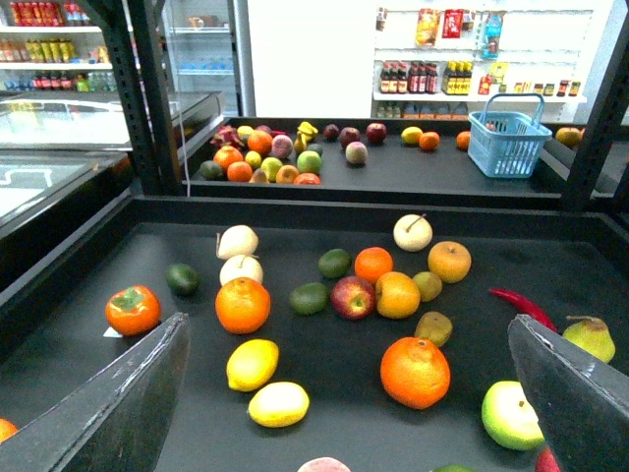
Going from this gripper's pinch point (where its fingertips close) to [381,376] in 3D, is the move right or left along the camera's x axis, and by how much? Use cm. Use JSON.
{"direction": "right", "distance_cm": 9.3}

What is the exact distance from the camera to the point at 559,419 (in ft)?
0.270

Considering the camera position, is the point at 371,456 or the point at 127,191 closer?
the point at 371,456

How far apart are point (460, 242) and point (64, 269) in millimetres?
877

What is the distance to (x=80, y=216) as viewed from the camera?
37.39 inches

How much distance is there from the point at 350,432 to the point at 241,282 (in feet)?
1.037

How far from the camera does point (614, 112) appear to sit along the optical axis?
841 millimetres

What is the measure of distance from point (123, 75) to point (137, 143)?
168mm

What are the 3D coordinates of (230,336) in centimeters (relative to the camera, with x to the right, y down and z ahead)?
(-14.9, 17.0, 69.1)

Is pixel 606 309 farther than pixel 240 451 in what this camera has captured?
Yes

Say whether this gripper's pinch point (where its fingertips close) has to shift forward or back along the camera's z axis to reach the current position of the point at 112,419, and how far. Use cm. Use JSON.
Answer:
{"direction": "back", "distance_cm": 3.3}

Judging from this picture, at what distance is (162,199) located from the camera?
1.016m

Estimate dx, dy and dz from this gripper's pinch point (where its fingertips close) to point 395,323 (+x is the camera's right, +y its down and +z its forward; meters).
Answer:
(0.139, 0.127, 0.612)

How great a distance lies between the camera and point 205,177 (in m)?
1.272

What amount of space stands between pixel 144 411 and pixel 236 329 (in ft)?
2.069

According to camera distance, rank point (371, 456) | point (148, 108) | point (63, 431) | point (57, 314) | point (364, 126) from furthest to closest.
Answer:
point (364, 126) > point (148, 108) > point (57, 314) > point (371, 456) > point (63, 431)

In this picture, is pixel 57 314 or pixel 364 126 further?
pixel 364 126

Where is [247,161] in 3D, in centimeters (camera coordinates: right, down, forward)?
(-23.7, -27.7, 137.2)

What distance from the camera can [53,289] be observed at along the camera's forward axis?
0.749 metres

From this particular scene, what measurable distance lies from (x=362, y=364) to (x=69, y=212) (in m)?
0.758

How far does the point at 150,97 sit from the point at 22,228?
423 millimetres

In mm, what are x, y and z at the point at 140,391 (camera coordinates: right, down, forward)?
(-34, 29, 76)

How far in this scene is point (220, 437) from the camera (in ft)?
1.769

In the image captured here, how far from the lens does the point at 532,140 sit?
1225 millimetres

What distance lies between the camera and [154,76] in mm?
941

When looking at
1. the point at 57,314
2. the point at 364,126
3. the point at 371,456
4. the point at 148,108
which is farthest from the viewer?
the point at 364,126

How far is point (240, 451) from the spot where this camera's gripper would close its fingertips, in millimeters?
509
